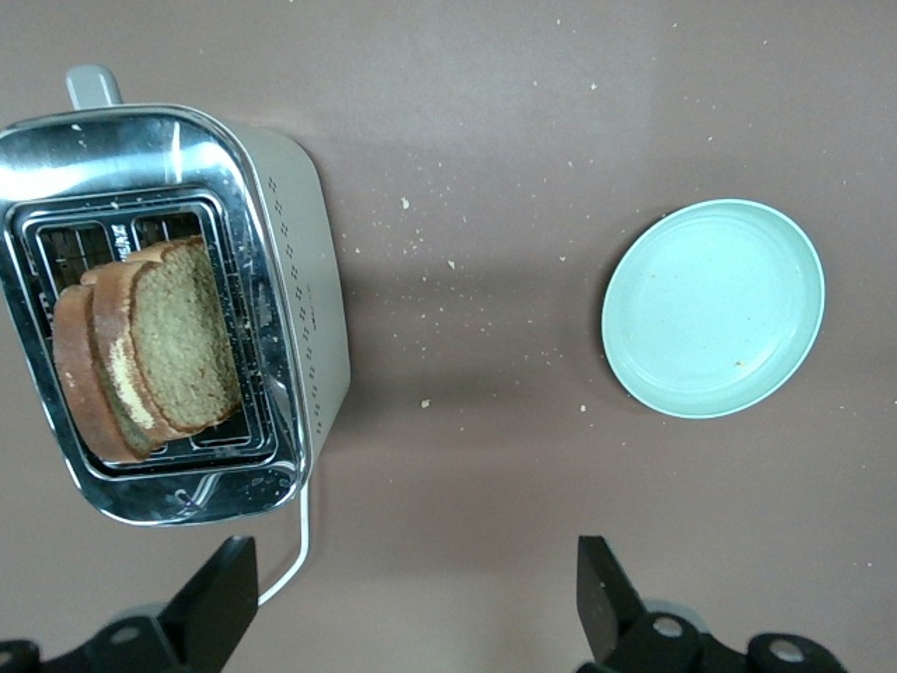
- A card covers exactly one half of the image, right or left. Which half must it be if the mint-green plate at (715, 300) is showing?
- Left
- If the gripper closed right now aiming at the toaster, on which side of the gripper, from the camera's view, would the toaster be left behind, left or right?
- Left
